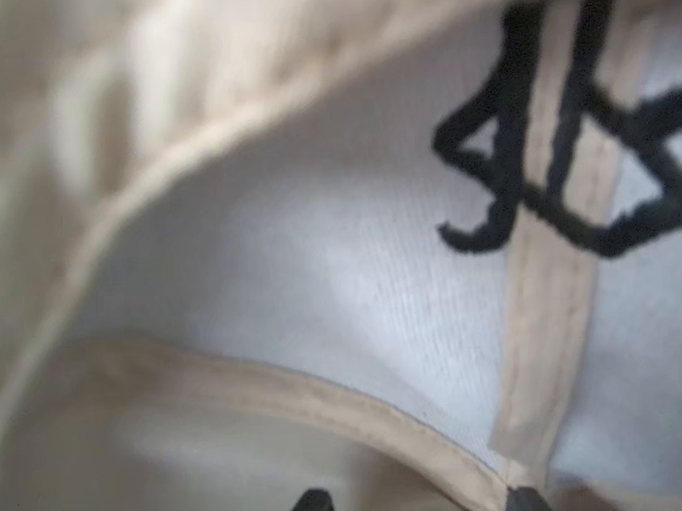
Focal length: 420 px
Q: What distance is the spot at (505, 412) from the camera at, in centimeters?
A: Around 9.9 centimeters.
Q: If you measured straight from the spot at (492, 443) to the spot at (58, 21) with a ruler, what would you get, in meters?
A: I get 0.113 meters.
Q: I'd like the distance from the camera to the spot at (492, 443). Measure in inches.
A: Close to 4.1 inches.
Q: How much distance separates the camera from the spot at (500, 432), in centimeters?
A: About 10.2 centimeters from the camera.
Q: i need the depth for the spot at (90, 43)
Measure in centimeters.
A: 5.2 centimeters or so.
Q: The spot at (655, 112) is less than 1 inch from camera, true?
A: No
